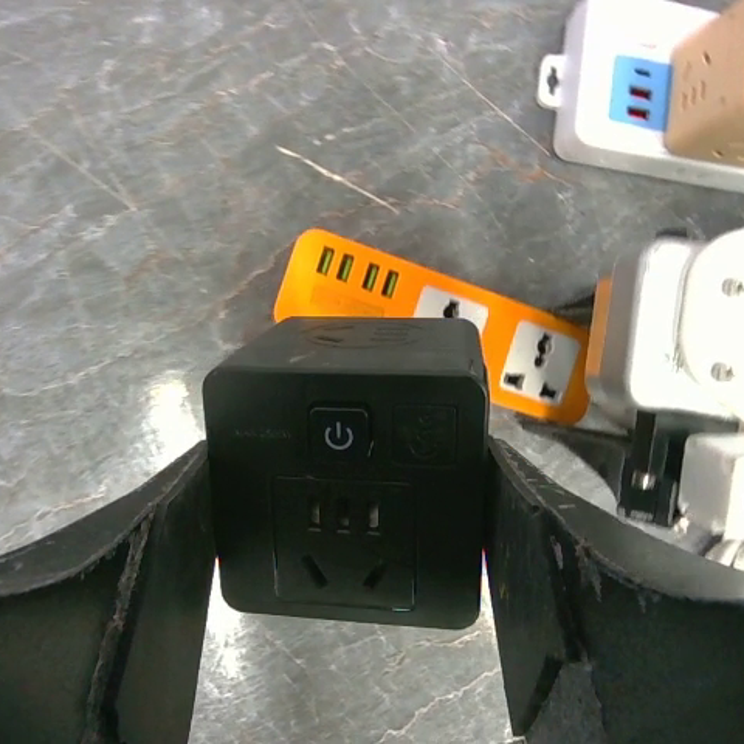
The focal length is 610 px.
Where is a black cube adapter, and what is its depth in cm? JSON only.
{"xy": [349, 440], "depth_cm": 12.4}
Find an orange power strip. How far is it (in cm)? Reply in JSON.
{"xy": [340, 278], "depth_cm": 28.3}
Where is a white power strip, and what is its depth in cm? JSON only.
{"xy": [608, 31], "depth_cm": 29.4}
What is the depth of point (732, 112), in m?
0.254
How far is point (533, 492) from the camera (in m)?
0.107
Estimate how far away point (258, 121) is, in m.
0.297
